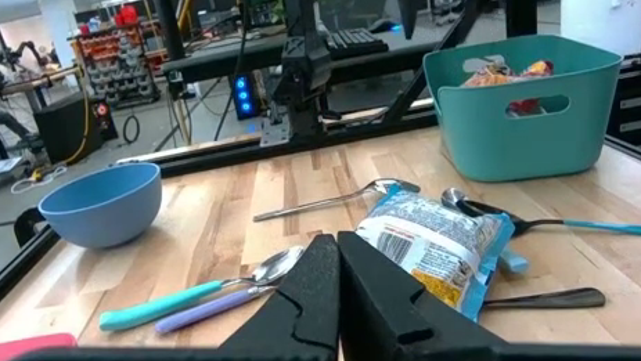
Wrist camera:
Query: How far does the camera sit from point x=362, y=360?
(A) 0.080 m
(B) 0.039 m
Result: (A)
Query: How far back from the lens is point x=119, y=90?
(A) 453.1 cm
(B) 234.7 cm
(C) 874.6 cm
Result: (A)
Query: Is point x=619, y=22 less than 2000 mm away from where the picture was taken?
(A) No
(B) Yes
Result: (A)
